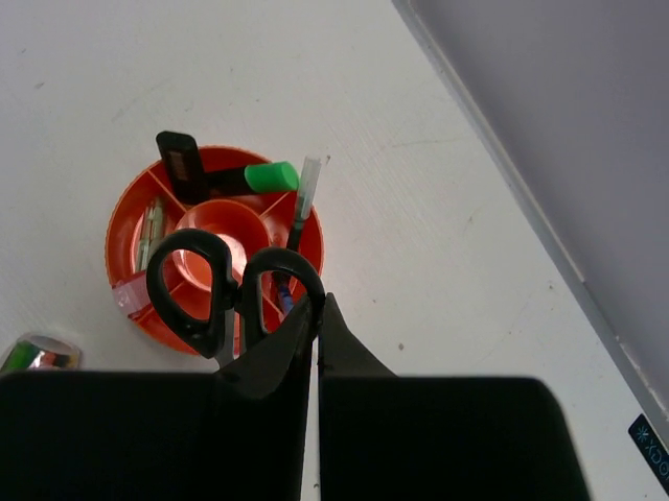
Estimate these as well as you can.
Question: Along the viewing direction, how far away is the surface at (478,219) (centimetres)? Reply in plain English.
Answer: The estimated depth of the surface at (478,219) from the camera is 46.1 centimetres.

Question: What is the distance between the surface at (224,320) and the round orange-red organiser near (120,257), measured point to point (centimetres)? Reply in plain English.
Answer: Measured point to point, the surface at (224,320) and the round orange-red organiser near (120,257) are 16.7 centimetres apart.

Question: Which object has the greater depth, the green marker near (270,176) or the black-handled scissors near (222,288)? Reply in plain English.
Answer: From the camera's viewpoint, the farther of the green marker near (270,176) and the black-handled scissors near (222,288) is the green marker.

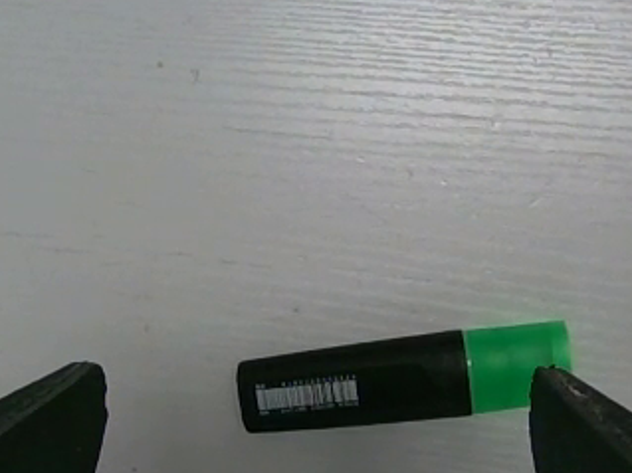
Question: Along the viewing direction, how far away is the black-bodied green-capped marker near (407,377) (centimetres)? Reply in plain English.
Answer: The estimated depth of the black-bodied green-capped marker near (407,377) from the camera is 23.8 centimetres.

Question: What is the distance between the surface at (484,10) and the black-bodied green-capped marker near (407,377), measured point to point (centimetres)? Reply in plain English.
Answer: Measured point to point, the surface at (484,10) and the black-bodied green-capped marker near (407,377) are 11.7 centimetres apart.

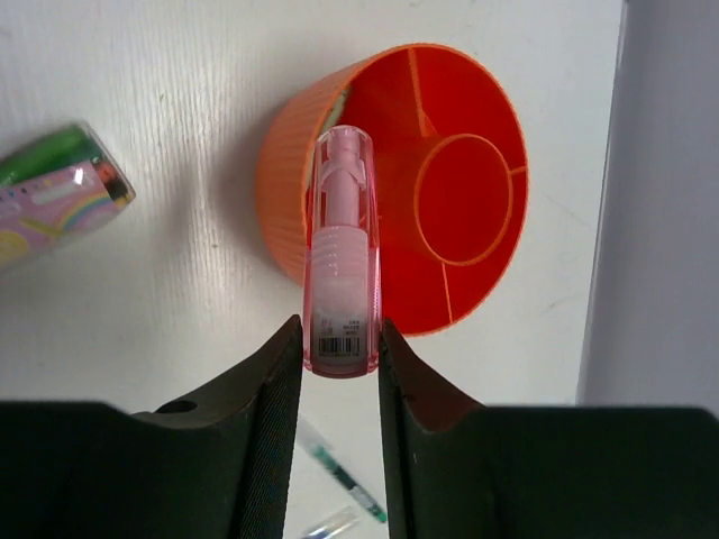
Question: Along the viewing direction, how far away is the surface at (224,192) (centimetres)? Reply in plain English.
Answer: The estimated depth of the surface at (224,192) from the camera is 26.3 centimetres.

Question: What is the distance between the round orange-red plastic organiser near (449,202) and the translucent pink plastic stick near (343,247), measured point to point (centimetres)? Reply in plain English.
Answer: Measured point to point, the round orange-red plastic organiser near (449,202) and the translucent pink plastic stick near (343,247) are 13.2 centimetres apart.

